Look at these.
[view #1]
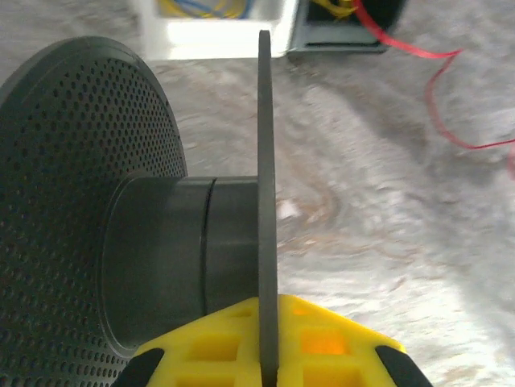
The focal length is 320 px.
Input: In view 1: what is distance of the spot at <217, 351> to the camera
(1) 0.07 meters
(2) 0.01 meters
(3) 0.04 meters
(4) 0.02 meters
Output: 1
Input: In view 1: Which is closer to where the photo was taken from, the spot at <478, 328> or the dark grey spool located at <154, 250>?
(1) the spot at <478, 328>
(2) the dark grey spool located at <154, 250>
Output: 2
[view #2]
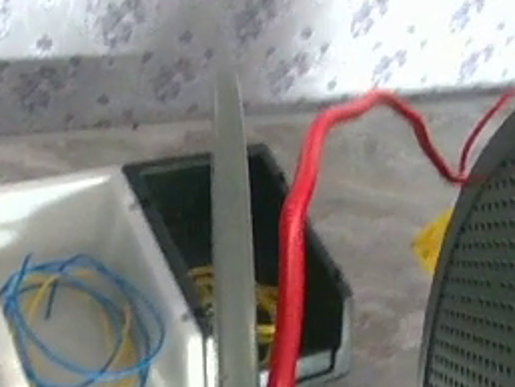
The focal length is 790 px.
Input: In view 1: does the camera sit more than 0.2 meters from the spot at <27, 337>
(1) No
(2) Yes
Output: 1
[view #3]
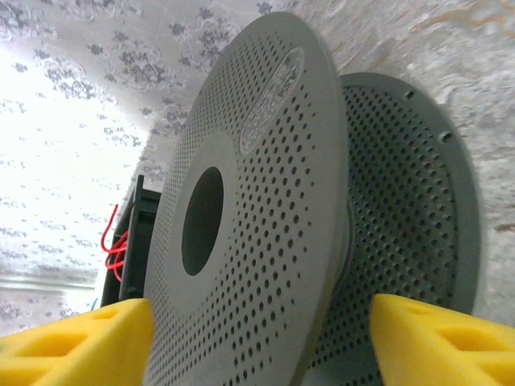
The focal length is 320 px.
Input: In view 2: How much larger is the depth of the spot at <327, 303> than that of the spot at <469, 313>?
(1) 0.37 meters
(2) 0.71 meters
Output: 1
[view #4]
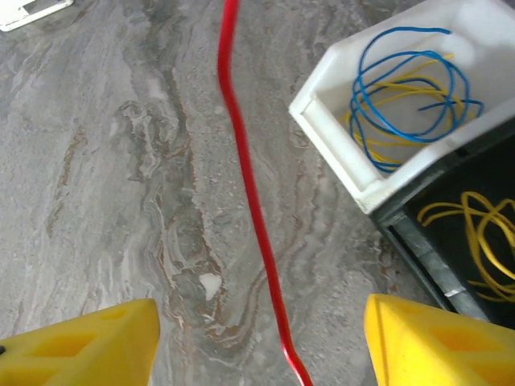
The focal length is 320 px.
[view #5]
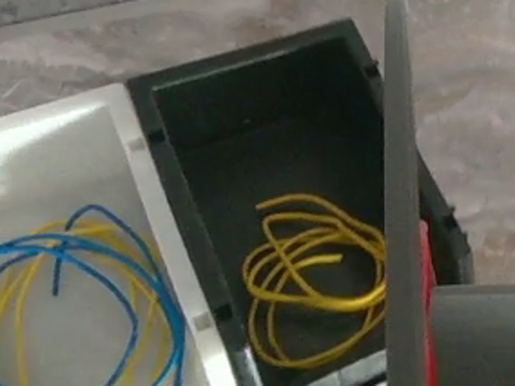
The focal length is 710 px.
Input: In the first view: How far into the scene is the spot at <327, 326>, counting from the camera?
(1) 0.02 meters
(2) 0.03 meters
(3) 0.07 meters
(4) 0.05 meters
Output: 3
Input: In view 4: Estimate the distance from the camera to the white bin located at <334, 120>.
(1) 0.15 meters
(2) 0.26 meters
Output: 2
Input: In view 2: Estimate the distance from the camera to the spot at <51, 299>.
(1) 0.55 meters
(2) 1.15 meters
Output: 1
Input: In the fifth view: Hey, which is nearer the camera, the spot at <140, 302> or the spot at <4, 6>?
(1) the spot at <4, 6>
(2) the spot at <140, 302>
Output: 2
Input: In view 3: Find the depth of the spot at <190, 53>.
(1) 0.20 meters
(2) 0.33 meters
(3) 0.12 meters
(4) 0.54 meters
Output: 2
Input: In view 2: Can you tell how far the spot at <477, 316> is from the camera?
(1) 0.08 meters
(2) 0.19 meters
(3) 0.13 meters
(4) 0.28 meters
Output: 2
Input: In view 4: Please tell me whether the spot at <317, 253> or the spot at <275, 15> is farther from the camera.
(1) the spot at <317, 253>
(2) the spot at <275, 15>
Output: 2
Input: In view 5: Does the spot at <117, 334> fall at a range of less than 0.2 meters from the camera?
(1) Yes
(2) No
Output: 2
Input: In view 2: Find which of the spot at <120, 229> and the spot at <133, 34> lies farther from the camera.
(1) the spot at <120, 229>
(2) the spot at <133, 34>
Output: 2
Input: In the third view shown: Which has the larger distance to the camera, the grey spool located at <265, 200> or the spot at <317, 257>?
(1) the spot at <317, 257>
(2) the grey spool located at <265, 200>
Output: 2
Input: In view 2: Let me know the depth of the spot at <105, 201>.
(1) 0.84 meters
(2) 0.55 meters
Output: 2
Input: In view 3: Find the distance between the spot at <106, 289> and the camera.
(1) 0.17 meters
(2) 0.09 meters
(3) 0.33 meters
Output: 3
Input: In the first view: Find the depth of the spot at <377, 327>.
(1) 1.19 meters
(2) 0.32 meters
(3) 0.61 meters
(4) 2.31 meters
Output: 2
